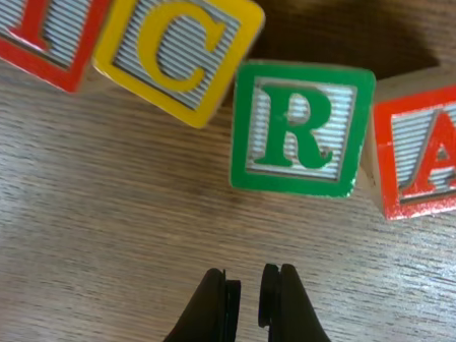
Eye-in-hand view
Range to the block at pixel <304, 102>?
Roughly 0.074 meters.

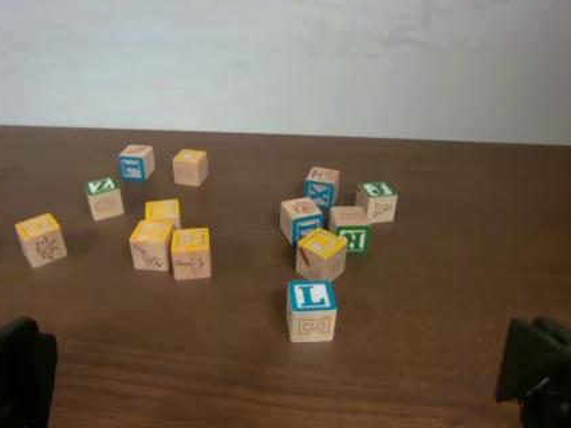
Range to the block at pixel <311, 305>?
Roughly 0.295 meters.

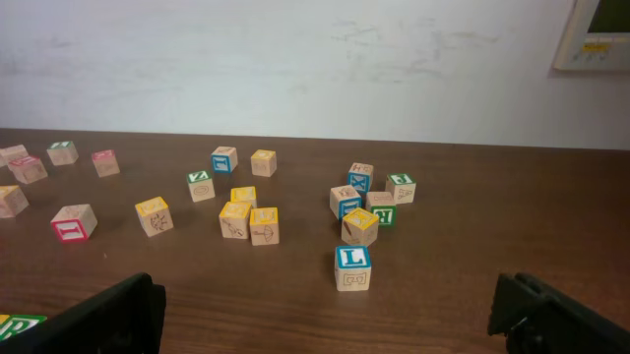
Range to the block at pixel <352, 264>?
Roughly 0.295 meters.

